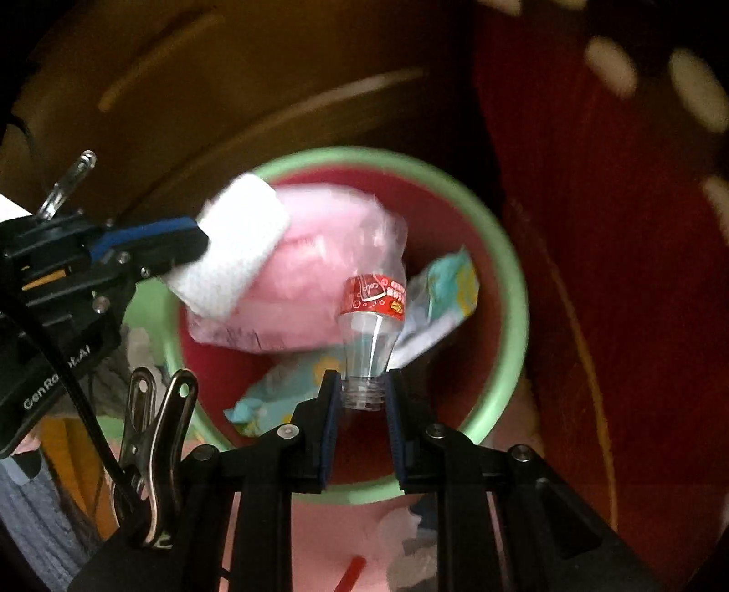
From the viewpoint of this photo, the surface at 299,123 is 6.7 inches away.
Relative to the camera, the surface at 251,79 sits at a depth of 4.9 inches.
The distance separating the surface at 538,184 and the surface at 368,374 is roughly 5.6 inches.
